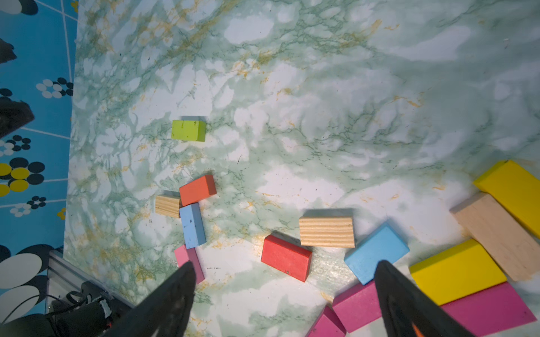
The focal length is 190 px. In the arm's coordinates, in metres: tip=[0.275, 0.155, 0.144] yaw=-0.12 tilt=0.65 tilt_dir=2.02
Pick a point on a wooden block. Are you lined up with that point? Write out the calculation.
Wooden block: pixel (323, 232)
Where the gripper would land if lowered vertically: (322, 222)
Gap right in the picture ≈ 0.001 m
Gap up in the picture ≈ -0.009 m
Picture right, in the arm's axes = (cos(yaw), sin(yaw)) = (cos(-0.12), sin(-0.12)) = (0.993, -0.120)
Picture up, in the arm's axes = (-sin(yaw), cos(yaw)) = (0.120, 0.993)
Move = gap right * picture right + gap up * picture up = 0.001 * (0.993, -0.120) + (-0.009) * (0.120, 0.993) = (0.000, -0.009) m
New position = tip + move = (0.275, 0.155) + (0.000, -0.009) = (0.275, 0.146) m
Length of the move = sqrt(0.000^2 + (-0.009)^2) = 0.009 m
Lined up (within 0.02 m)? 0.009 < 0.02, so yes
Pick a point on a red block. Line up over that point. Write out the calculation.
Red block: pixel (285, 256)
Where the gripper would land if lowered vertically: (322, 222)
Gap right in the picture ≈ -0.042 m
Gap up in the picture ≈ -0.040 m
Picture right, in the arm's axes = (cos(yaw), sin(yaw)) = (cos(-0.12), sin(-0.12)) = (0.993, -0.120)
Picture up, in the arm's axes = (-sin(yaw), cos(yaw)) = (0.120, 0.993)
Move = gap right * picture right + gap up * picture up = -0.042 * (0.993, -0.120) + (-0.040) * (0.120, 0.993) = (-0.047, -0.035) m
New position = tip + move = (0.275, 0.155) + (-0.047, -0.035) = (0.228, 0.120) m
Length of the move = sqrt((-0.047)^2 + (-0.035)^2) = 0.059 m
Lined up before moving (within 0.02 m)? 0.059 >= 0.02, so no
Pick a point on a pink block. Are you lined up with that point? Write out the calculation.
Pink block: pixel (494, 310)
Where the gripper would land if lowered vertically: (322, 222)
Gap right in the picture ≈ 0.135 m
Gap up in the picture ≈ -0.053 m
Picture right, in the arm's axes = (cos(yaw), sin(yaw)) = (cos(-0.12), sin(-0.12)) = (0.993, -0.120)
Picture up, in the arm's axes = (-sin(yaw), cos(yaw)) = (0.120, 0.993)
Move = gap right * picture right + gap up * picture up = 0.135 * (0.993, -0.120) + (-0.053) * (0.120, 0.993) = (0.128, -0.069) m
New position = tip + move = (0.275, 0.155) + (0.128, -0.069) = (0.403, 0.086) m
Length of the move = sqrt(0.128^2 + (-0.069)^2) = 0.145 m
Lined up (within 0.02 m)? 0.145 >= 0.02, so no
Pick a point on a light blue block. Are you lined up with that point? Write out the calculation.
Light blue block: pixel (383, 246)
Where the gripper would land if lowered vertically: (322, 222)
Gap right in the picture ≈ 0.058 m
Gap up in the picture ≈ -0.016 m
Picture right, in the arm's axes = (cos(yaw), sin(yaw)) = (cos(-0.12), sin(-0.12)) = (0.993, -0.120)
Picture up, in the arm's axes = (-sin(yaw), cos(yaw)) = (0.120, 0.993)
Move = gap right * picture right + gap up * picture up = 0.058 * (0.993, -0.120) + (-0.016) * (0.120, 0.993) = (0.056, -0.023) m
New position = tip + move = (0.275, 0.155) + (0.056, -0.023) = (0.331, 0.132) m
Length of the move = sqrt(0.056^2 + (-0.023)^2) = 0.061 m
Lined up (within 0.02 m)? 0.061 >= 0.02, so no
